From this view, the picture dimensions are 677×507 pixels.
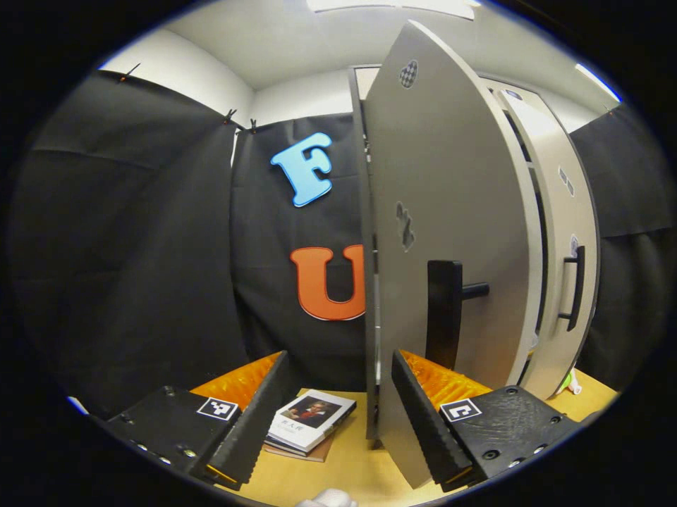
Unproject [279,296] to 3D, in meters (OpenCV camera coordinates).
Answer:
(-0.225, 0.184, 0.824)

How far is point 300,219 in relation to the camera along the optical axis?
2.827ft

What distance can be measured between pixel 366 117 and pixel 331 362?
0.889 metres

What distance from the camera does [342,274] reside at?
2.665 ft

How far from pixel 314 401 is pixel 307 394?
46mm

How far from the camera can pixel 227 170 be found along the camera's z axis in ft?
2.657

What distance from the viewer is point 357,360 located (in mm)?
771

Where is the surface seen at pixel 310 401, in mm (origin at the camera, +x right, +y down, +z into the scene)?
(-90, 498, 532)

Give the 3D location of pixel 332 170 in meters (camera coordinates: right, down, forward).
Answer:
(-0.027, -0.382, 0.852)

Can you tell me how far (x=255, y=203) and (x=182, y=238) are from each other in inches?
13.37

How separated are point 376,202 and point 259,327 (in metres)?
0.761

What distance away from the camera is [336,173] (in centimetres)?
84.8

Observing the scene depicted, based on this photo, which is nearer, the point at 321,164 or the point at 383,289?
the point at 383,289

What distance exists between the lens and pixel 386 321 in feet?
0.988

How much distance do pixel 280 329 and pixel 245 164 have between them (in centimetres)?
80.8

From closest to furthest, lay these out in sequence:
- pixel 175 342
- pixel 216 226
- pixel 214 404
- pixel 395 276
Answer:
pixel 214 404, pixel 395 276, pixel 175 342, pixel 216 226

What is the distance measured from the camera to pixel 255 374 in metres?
0.103

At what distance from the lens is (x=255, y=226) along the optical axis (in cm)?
84.6

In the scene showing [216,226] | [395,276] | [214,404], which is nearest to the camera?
[214,404]

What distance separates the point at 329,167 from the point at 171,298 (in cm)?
81.0

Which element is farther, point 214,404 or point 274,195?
point 274,195

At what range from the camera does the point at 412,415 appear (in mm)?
79
